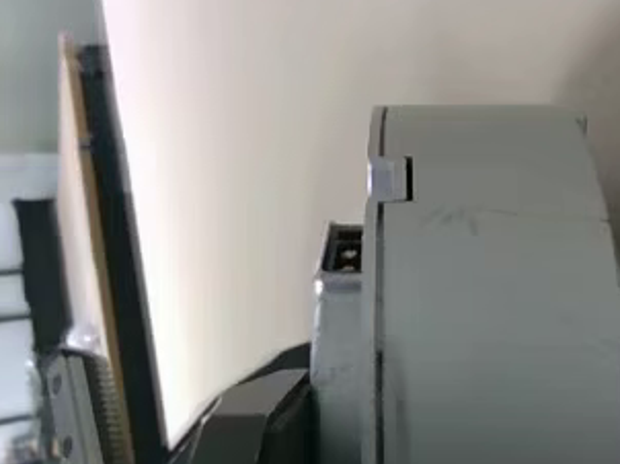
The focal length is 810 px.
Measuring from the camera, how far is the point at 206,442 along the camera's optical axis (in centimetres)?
7.6

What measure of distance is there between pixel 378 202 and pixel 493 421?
0.029 meters

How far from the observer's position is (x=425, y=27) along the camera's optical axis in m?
0.173

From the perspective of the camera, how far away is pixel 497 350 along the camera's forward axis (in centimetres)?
7.8

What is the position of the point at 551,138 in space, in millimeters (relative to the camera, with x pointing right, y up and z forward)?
(30, 12, 100)

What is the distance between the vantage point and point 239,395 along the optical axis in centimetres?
8.6

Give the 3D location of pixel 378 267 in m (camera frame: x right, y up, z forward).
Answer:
(0.007, -0.004, 0.086)

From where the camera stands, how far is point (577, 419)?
75 mm

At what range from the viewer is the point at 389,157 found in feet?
0.323

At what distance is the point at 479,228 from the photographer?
0.290 feet

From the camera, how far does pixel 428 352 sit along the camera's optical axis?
0.260ft

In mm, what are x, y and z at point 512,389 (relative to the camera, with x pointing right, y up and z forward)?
(20, -15, 77)

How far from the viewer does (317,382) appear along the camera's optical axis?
0.288 ft

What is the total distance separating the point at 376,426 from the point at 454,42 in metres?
0.105

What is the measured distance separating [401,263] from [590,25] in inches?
2.32
